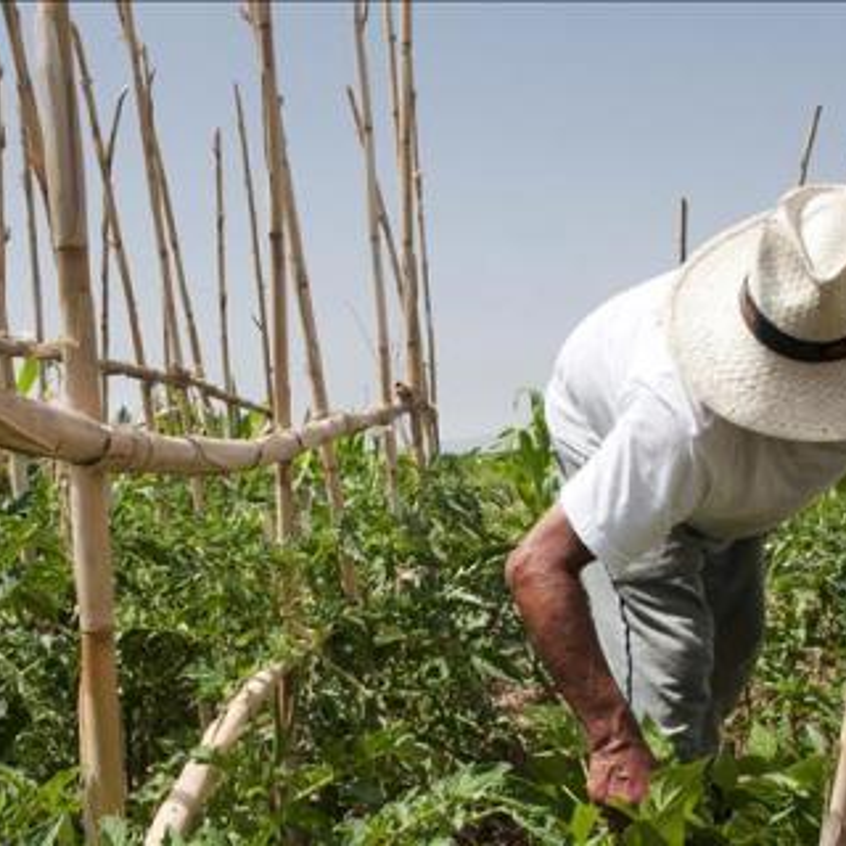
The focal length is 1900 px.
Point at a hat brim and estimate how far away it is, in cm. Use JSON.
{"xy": [794, 382], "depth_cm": 199.9}
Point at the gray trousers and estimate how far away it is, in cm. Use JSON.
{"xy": [683, 633], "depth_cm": 238.5}
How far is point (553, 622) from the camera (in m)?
2.038
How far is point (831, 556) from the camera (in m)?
2.789
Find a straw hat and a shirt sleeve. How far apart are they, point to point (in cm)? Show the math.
Straw hat: at (812, 315), depth ~ 195.3 cm
Shirt sleeve: at (635, 485), depth ~ 204.6 cm
Offset in the image plane ~ 24.5 cm
Depth offset = 204.6 - 195.3 = 9.3 cm
Total distance = sqrt(offset in the image plane**2 + depth offset**2) = sqrt(24.5**2 + 9.3**2) = 26.2 cm
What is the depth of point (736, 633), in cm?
265.6
